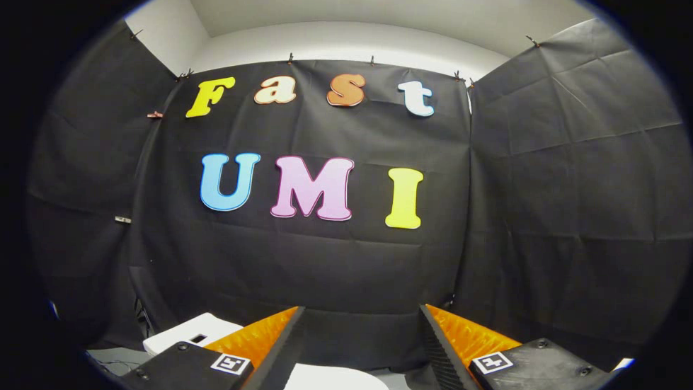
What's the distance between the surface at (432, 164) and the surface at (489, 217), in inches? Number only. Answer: 16
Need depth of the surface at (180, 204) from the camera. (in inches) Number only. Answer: 39
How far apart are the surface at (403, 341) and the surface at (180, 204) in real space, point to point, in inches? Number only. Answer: 56
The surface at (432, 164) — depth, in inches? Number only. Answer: 42
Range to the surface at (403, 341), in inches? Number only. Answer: 35
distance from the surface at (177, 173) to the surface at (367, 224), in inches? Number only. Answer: 43
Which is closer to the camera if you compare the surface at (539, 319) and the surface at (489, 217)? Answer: surface at (539, 319)
